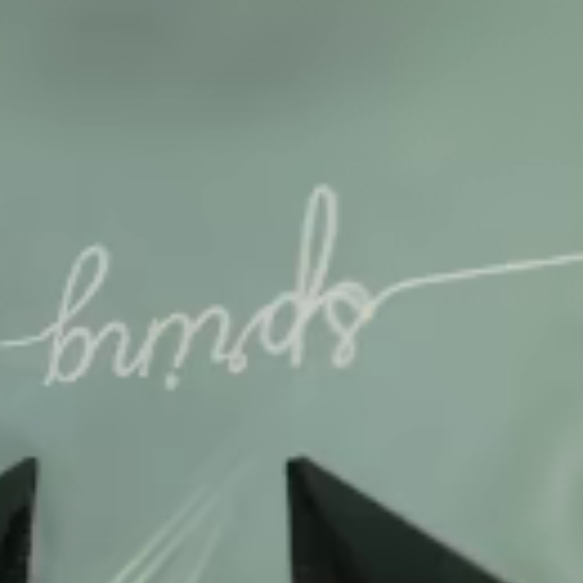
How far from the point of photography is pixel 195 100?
0.855 ft

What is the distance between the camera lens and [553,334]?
0.824 ft

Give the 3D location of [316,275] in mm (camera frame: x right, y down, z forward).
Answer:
(6, -4, 263)

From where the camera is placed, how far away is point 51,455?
0.977 ft

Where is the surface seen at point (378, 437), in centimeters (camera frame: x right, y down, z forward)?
(2.2, 3.8, 27.0)

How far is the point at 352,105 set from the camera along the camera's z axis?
25.1 centimetres

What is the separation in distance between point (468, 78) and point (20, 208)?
125 mm

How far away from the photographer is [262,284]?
267 mm

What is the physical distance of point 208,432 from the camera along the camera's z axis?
282mm

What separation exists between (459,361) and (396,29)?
0.266 feet

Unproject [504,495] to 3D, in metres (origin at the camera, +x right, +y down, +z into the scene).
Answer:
(0.052, 0.051, 0.264)

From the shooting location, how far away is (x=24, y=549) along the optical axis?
177 mm

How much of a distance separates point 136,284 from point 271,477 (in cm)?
6.4

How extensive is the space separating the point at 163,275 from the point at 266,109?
5.3 centimetres

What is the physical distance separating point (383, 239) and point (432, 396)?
4.1cm

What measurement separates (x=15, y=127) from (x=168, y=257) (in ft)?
0.18

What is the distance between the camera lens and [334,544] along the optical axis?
0.17 meters

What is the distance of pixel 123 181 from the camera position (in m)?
0.27
